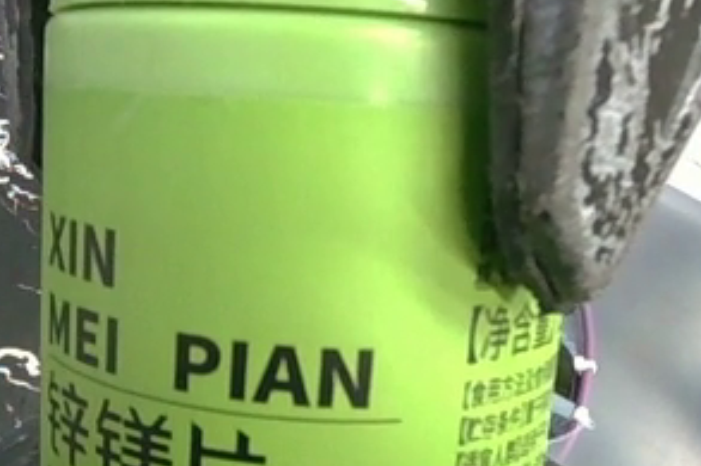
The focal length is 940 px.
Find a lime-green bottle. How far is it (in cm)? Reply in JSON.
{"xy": [295, 400], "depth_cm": 7.5}
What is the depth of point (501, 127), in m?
0.064
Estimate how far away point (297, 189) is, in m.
0.071
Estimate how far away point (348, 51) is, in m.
0.069
